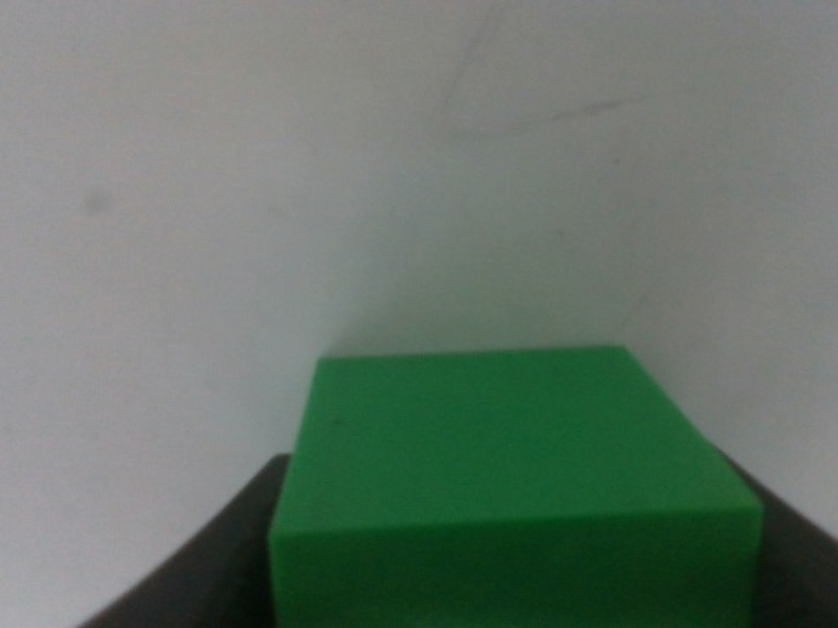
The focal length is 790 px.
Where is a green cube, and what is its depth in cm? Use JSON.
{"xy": [512, 496], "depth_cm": 9.1}
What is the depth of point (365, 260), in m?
0.127
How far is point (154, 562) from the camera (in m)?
0.135
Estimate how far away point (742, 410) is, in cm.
14.2
